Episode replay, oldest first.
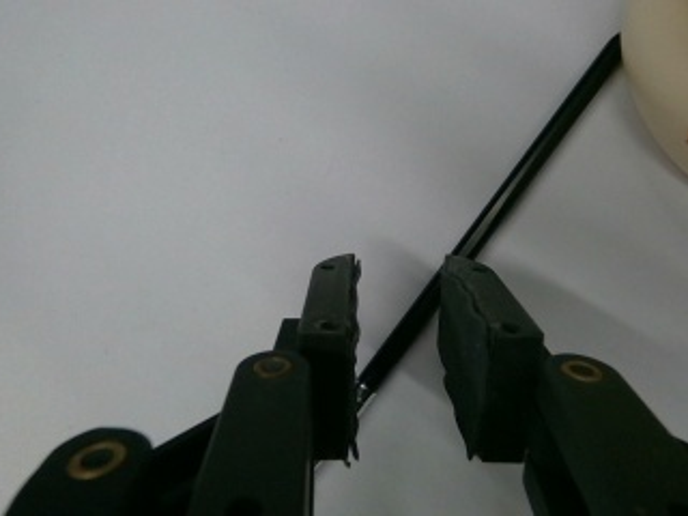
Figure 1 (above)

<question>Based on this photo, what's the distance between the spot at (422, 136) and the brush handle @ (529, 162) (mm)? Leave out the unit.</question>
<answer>29</answer>
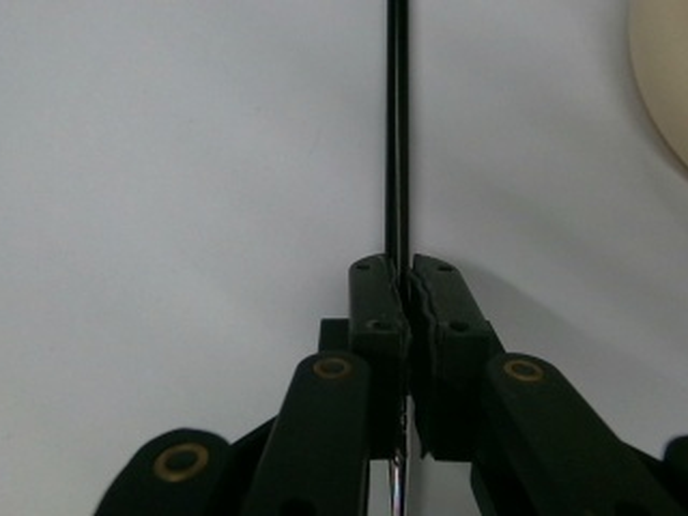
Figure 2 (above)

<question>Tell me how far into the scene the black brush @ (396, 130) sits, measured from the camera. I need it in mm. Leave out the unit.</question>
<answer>119</answer>
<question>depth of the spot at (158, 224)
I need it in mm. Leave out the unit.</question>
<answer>124</answer>
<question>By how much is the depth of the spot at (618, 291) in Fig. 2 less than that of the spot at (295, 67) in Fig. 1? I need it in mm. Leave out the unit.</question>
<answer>37</answer>
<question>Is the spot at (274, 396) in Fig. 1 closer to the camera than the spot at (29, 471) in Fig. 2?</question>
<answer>Yes.</answer>
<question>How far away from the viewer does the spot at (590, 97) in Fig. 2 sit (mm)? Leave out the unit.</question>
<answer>115</answer>
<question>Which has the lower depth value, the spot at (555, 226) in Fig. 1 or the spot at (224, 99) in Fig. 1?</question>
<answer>spot at (555, 226) in Fig. 1</answer>
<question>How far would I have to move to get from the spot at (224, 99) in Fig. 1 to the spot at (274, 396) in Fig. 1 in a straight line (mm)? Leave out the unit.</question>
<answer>114</answer>
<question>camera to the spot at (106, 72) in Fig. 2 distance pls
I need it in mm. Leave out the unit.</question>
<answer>135</answer>
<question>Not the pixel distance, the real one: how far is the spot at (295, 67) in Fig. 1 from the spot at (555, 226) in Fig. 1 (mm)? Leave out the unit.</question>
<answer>89</answer>
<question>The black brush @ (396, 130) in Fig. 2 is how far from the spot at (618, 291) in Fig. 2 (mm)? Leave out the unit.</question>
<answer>66</answer>
